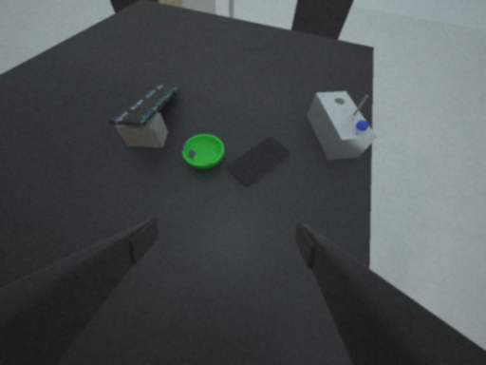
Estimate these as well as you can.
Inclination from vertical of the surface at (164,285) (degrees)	90
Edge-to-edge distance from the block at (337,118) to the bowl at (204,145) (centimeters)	23.9
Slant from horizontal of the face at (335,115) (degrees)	1
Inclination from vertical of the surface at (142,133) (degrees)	1
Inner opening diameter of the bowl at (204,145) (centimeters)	8.1
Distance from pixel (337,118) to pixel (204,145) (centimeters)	30.5
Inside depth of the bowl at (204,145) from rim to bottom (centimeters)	2.4
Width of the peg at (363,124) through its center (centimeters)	2.4
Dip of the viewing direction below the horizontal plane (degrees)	59
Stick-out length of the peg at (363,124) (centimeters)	0.8
